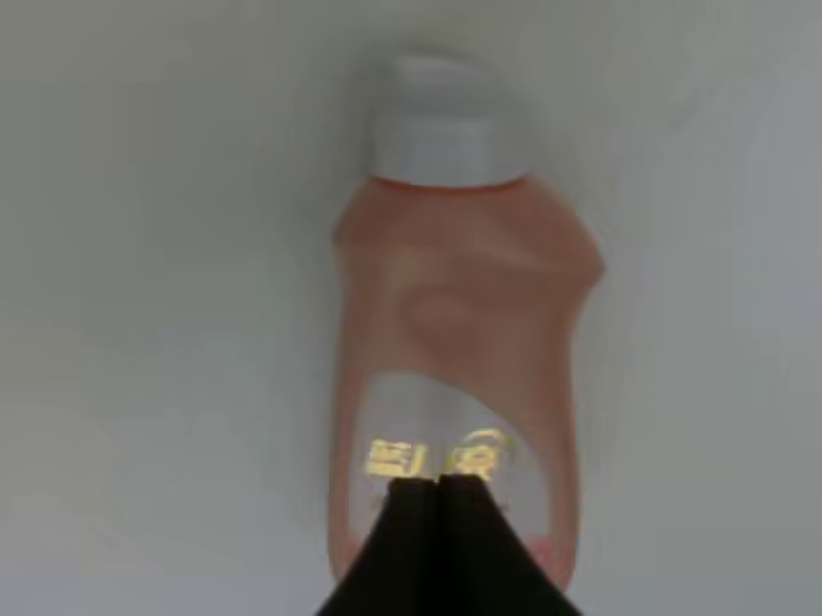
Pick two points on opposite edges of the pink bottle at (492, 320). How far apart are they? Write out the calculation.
Actual size ≈ 4.8 cm
Opposite edges: (344, 313), (573, 325)
Apparent size = √((573 - 344)² + (325 - 313)²) = 229 px
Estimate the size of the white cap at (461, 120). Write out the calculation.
Actual size ≈ 2.7 cm
Opposite edges: (376, 120), (515, 120)
Apparent size = 515 - 376 = 139 px
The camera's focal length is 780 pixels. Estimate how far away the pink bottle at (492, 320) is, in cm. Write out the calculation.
Depth = focal length · actual size / apparent size = 780 · 4.8 / 229 = 16.3 cm
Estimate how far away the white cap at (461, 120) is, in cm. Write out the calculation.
Depth = focal length · actual size / apparent size = 780 · 2.7 / 139 = 15.2 cm
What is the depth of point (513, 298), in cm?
16.0
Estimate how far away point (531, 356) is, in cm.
16.5
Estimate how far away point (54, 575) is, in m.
0.181
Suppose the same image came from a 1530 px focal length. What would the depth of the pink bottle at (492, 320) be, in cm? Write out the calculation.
Depth = focal length · actual size / apparent size = 1530 · 4.8 / 229 = 32.1 cm
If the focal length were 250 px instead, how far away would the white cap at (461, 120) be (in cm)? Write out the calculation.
Depth = focal length · actual size / apparent size = 250 · 2.7 / 139 = 4.9 cm
